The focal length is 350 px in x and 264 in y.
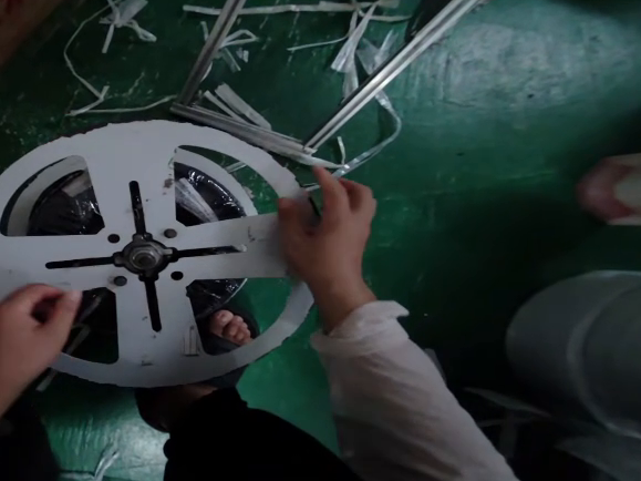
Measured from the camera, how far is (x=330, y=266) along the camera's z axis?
34.6cm

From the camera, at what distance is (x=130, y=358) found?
13.38 inches

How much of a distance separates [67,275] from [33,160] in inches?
6.48

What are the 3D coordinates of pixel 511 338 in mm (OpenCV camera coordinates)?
(279, 213, 821)

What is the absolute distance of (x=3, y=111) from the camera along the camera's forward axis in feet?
1.181

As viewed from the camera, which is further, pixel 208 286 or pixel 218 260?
pixel 208 286

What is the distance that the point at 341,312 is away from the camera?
13.67 inches

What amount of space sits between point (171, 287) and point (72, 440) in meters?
0.428

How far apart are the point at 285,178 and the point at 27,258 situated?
0.293 metres

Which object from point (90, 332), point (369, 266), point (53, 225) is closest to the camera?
point (53, 225)

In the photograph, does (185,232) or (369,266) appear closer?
(185,232)

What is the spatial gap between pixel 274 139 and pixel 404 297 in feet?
1.303

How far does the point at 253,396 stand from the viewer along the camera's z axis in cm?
59.2

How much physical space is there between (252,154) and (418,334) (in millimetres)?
520

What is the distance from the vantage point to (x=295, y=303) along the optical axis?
0.413 metres

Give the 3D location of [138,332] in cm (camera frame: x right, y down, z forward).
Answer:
(-17.5, 13.4, 34.1)

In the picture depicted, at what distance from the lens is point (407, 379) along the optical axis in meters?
0.330

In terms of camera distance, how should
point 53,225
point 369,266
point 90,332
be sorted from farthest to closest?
point 369,266 → point 90,332 → point 53,225

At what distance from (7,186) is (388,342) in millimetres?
385

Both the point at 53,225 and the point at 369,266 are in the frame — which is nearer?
the point at 53,225

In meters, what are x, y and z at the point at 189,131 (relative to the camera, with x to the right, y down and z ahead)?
(-0.118, -0.149, 0.341)

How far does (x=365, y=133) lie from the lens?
2.089 ft

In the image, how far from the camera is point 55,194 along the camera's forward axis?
0.333 meters
